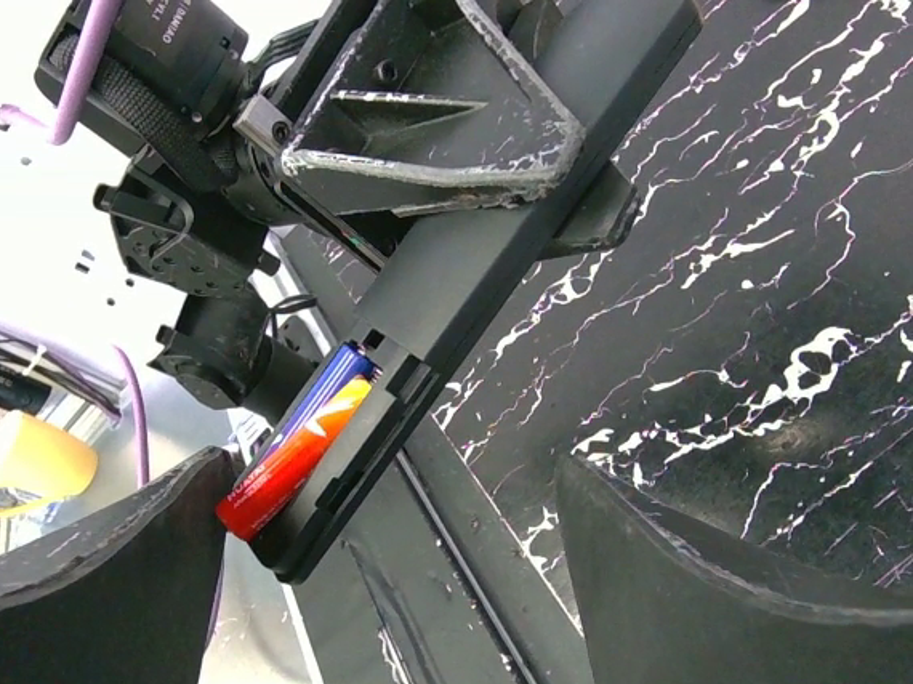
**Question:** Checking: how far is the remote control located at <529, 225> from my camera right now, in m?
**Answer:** 0.126 m

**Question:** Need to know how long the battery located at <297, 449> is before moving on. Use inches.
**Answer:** 1.9 in

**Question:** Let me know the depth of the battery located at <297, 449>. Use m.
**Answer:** 0.134 m

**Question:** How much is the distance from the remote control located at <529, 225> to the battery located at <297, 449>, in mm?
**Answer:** 67 mm

